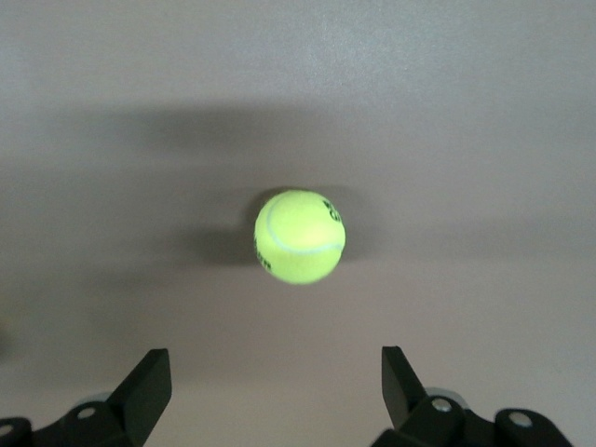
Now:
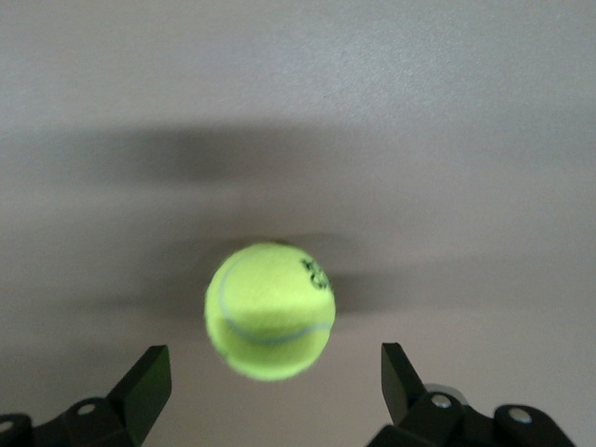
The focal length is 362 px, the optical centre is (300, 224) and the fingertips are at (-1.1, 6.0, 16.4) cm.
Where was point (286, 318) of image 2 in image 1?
[313, 238]
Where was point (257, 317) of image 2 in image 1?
[293, 236]
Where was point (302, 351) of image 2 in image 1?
[322, 262]
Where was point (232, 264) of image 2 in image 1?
[275, 202]
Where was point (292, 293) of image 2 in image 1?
[318, 222]
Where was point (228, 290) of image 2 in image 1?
[273, 218]
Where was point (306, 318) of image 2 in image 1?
[327, 239]
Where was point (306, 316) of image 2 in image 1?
[327, 238]
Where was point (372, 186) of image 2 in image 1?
[376, 152]
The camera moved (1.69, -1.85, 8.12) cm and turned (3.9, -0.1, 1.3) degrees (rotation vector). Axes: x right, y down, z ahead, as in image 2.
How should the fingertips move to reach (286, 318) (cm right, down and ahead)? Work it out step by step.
In image 1: (313, 238)
Lens distortion: small
Corrected for the turn = (313, 238) rotated by (-3.9, 0.1, -1.3) degrees = (314, 262)
Shift in y = 262 - 318 = -56 px
Pixels from centre = 262 - 224 = 38 px
Depth = (focal length * move down - pixels from centre * move ahead) / shift = (362 * (-1.85) - 38 * 8.12) / (-56) = (-669.7 - 308.56) / (-56) = -978.26 / (-56) = 17.5 cm
Right of the camera = (x - centre x) * depth / focal length = (286 - 300) * 17.5 / 362 = -0.7 cm
Down from the camera = (y - centre y) * depth / focal length = (318 - 224) * 17.5 / 362 = 4.5 cm
Offset = (right, down, depth) - fingertips = (-0.7, 4.5, 17.5) - (-1.1, 6.0, 16.4) = (0.4, -1.5, 1.1) cm
Between the fingers? maybe
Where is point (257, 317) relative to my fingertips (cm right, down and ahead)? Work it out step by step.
In image 1: (293, 236)
Lens distortion: small
Corrected for the turn = (293, 236) rotated by (-3.9, 0.1, -1.3) degrees = (294, 261)
Shift in y = 261 - 317 = -56 px
Pixels from centre = 261 - 224 = 37 px
Depth = (focal length * move down - pixels from centre * move ahead) / shift = (362 * (-1.85) - 37 * 8.12) / (-56) = (-669.7 - 300.44) / (-56) = -970.14 / (-56) = 17.3 cm
Right of the camera = (x - centre x) * depth / focal length = (257 - 300) * 17.3 / 362 = -2.1 cm
Down from the camera = (y - centre y) * depth / focal length = (317 - 224) * 17.3 / 362 = 4.4 cm
Offset = (right, down, depth) - fingertips = (-2.1, 4.4, 17.3) - (-1.1, 6.0, 16.4) = (-1.0, -1.6, 0.9) cm
Between the fingers? maybe
